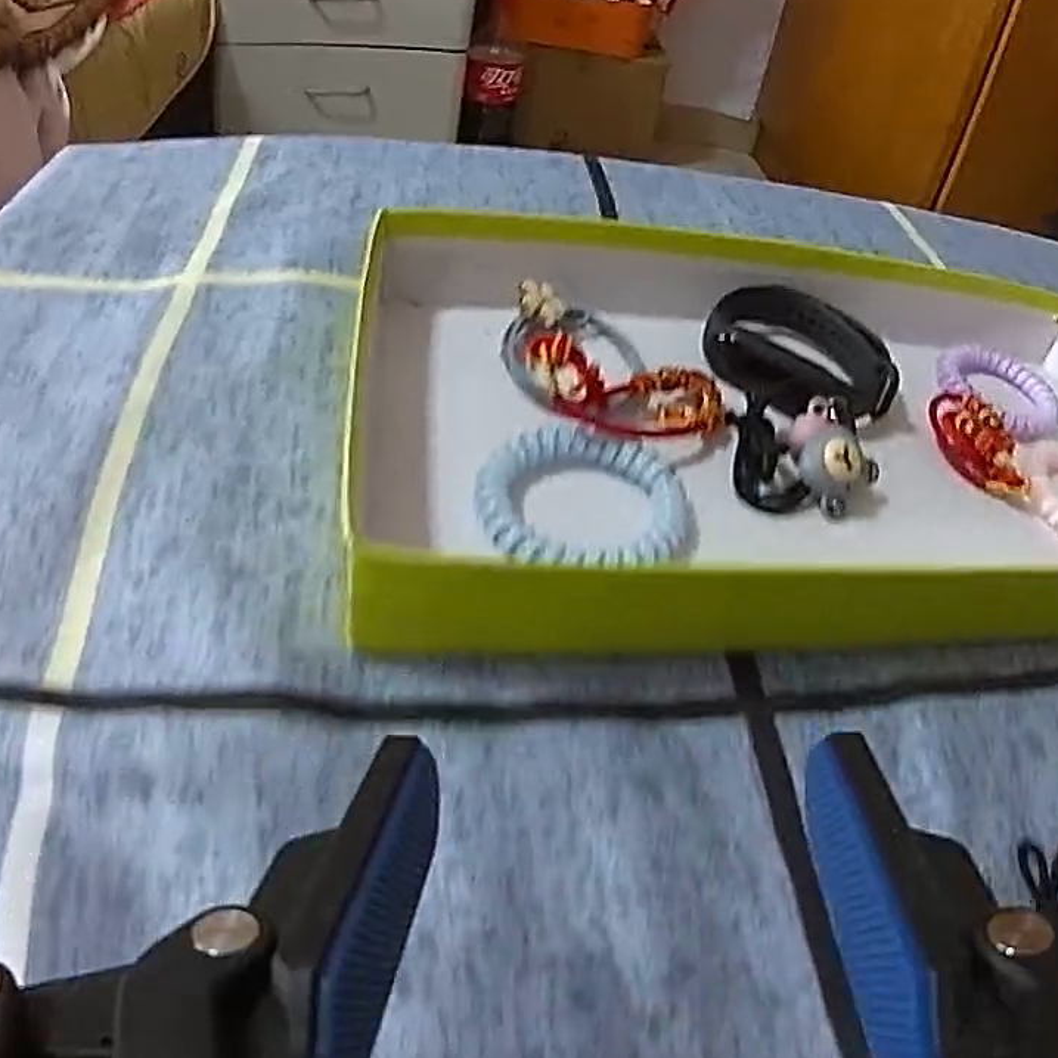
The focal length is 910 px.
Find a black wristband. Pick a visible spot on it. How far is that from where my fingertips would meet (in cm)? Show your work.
Where the fingertips would meet: at (615, 758), depth ≈ 13.1 cm
Black wristband: at (765, 369), depth ≈ 27.7 cm
Ahead = object depth − fingertip depth = 27.7 − 13.1 = 14.6 cm
Right of the fingertips ≈ 4.6 cm
Down from the fingertips ≈ -8.2 cm
Total distance = √(ahead² + right² + down²) = √(14.6² + 4.6² + (-8.2)²) = 17.4 cm
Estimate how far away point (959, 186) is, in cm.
107.3
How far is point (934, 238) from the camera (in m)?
0.417
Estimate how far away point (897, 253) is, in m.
0.391
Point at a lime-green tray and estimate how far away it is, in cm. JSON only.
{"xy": [412, 596], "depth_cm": 17.8}
